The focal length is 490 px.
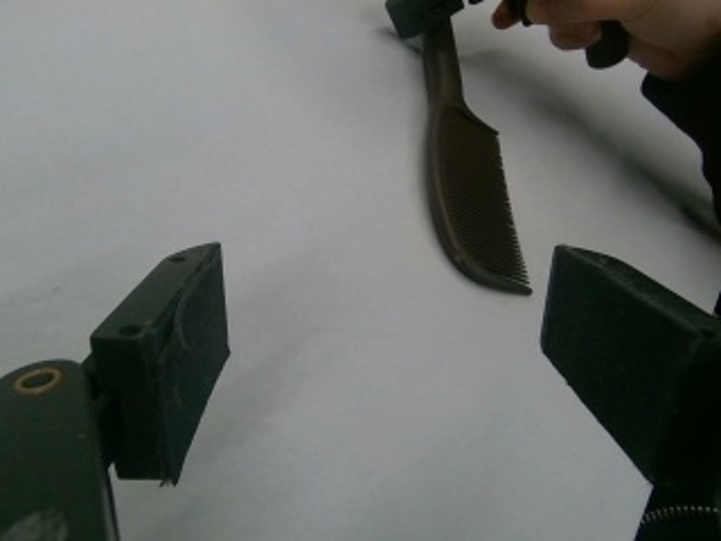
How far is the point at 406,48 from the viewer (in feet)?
0.98

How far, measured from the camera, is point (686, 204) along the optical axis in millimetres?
358

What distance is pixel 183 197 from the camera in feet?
0.57

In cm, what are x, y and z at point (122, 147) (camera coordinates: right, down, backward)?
(-8.6, -4.4, -17.2)

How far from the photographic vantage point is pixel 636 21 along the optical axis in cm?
27.7

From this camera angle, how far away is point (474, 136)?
26.5 cm

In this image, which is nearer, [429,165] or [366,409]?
[366,409]

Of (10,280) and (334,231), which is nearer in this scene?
(10,280)

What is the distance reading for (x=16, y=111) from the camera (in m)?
0.16

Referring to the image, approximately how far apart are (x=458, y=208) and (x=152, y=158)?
135mm

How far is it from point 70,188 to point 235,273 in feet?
0.20

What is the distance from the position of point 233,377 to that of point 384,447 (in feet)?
0.18

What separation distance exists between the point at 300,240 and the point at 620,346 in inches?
4.90

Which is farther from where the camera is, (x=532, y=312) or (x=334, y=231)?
(x=532, y=312)

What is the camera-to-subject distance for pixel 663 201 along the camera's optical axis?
345 millimetres

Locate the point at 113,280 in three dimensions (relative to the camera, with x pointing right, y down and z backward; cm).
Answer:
(-7.6, 0.3, -14.6)

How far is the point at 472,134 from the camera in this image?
265mm
